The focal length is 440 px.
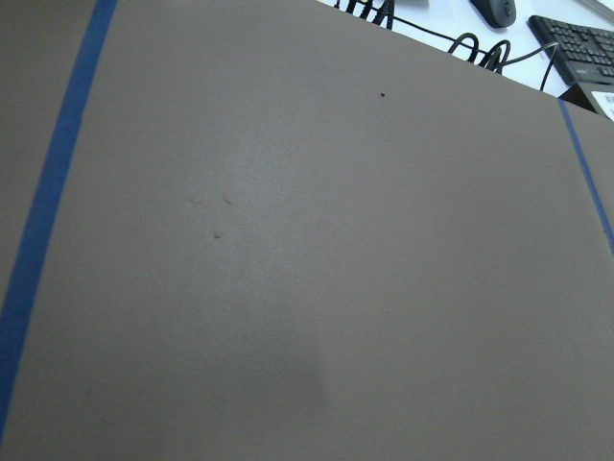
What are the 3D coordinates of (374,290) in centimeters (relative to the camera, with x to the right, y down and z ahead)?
(3.6, 3.3, 24.2)

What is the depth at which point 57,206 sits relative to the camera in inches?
7.46

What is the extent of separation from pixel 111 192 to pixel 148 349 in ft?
0.24

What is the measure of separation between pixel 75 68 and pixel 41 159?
0.190 ft

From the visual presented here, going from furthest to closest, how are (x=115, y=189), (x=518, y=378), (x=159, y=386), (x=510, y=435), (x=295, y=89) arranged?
1. (x=295, y=89)
2. (x=518, y=378)
3. (x=510, y=435)
4. (x=115, y=189)
5. (x=159, y=386)

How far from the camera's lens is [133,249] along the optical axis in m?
0.20

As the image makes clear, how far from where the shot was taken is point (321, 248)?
0.24 m

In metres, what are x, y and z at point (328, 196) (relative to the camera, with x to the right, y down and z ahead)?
(0.012, -0.019, 0.258)

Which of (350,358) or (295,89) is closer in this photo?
(350,358)

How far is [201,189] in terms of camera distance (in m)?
0.22

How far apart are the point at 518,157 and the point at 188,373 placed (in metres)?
0.31

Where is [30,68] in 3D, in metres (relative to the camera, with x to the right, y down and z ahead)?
(-0.134, -0.077, 0.212)

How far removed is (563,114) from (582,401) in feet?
0.94

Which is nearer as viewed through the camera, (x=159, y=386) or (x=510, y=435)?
(x=159, y=386)

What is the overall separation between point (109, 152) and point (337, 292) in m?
0.13

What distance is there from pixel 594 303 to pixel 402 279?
169mm

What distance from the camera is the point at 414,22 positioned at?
1.941ft

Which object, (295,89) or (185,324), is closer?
(185,324)

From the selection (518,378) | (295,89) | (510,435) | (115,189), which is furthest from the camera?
(295,89)

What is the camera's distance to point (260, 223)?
0.23m

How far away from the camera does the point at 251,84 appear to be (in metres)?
0.27

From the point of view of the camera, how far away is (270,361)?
0.654 ft

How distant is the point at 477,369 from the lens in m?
0.25
